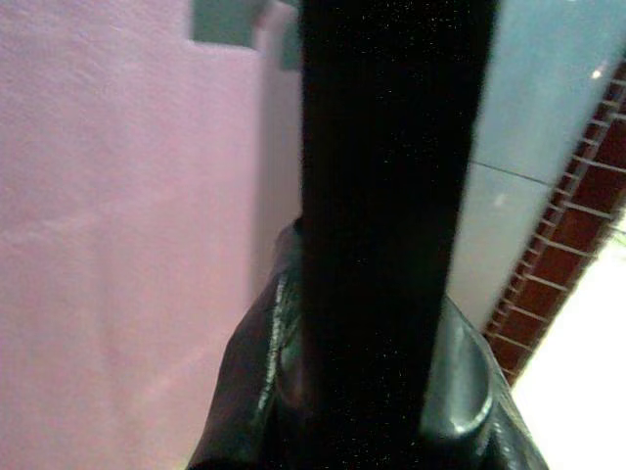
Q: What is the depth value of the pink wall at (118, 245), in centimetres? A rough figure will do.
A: Roughly 28 centimetres.
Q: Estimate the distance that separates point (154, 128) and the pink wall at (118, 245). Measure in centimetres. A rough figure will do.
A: Roughly 8 centimetres.
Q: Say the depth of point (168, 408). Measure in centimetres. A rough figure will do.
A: Roughly 40 centimetres.
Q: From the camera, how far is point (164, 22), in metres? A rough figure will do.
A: Roughly 0.25 metres.
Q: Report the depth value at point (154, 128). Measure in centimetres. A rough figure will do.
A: Roughly 27 centimetres.
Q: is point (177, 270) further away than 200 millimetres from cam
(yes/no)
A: Yes.
